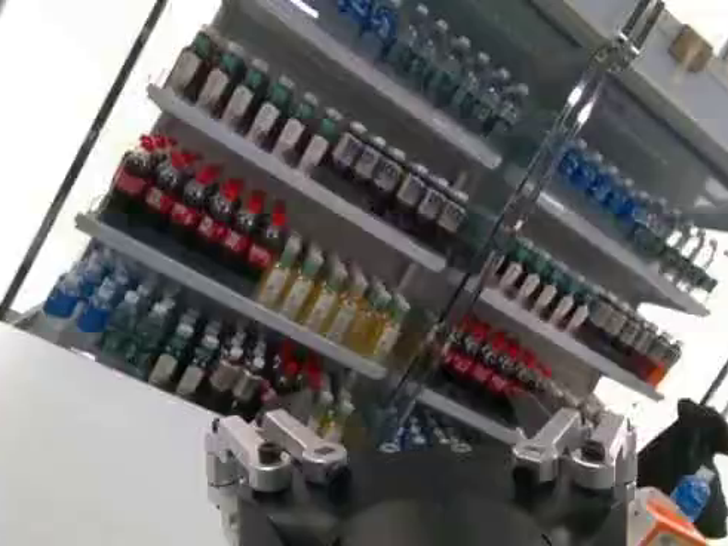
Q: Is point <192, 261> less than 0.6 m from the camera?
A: No
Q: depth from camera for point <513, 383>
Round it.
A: 1.55 m
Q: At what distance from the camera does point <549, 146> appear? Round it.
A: 1.27 m
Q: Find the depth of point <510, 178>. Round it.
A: 1.35 m
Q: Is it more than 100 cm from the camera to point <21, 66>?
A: Yes
